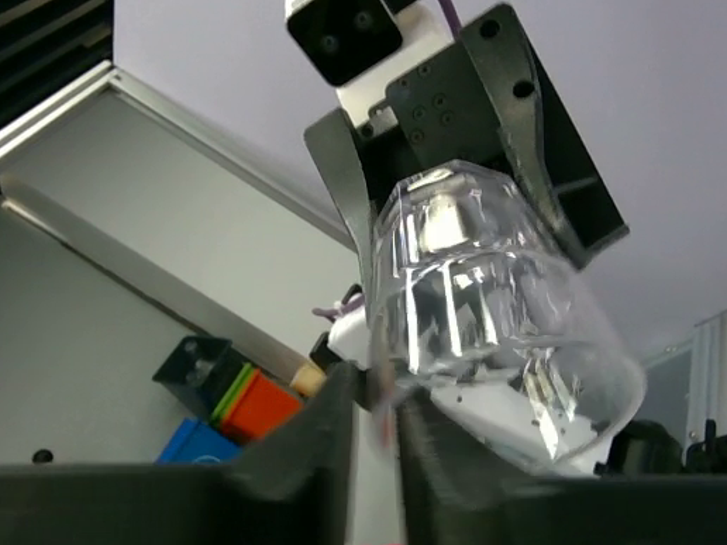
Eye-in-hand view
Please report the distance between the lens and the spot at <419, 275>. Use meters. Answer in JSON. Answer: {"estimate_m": 0.143}
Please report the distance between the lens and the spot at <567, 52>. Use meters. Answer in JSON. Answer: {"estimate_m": 0.557}
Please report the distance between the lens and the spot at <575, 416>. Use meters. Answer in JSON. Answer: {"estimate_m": 0.125}
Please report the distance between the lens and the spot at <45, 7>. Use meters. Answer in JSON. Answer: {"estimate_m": 2.200}
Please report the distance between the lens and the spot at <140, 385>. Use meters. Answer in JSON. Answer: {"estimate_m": 2.387}
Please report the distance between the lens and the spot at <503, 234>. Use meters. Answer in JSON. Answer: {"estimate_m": 0.141}
